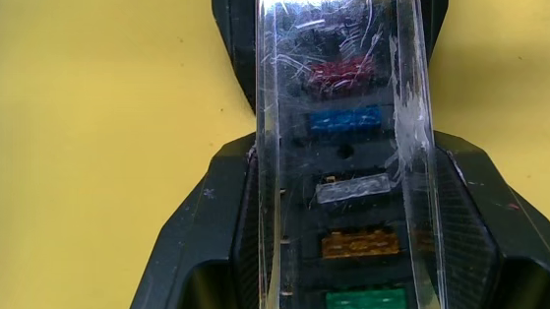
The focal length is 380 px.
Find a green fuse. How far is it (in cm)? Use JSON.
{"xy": [374, 300], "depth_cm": 8.2}
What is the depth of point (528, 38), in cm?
13.9
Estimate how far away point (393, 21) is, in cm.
9.5
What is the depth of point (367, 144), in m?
0.089
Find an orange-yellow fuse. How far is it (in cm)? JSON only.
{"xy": [378, 242], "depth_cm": 8.4}
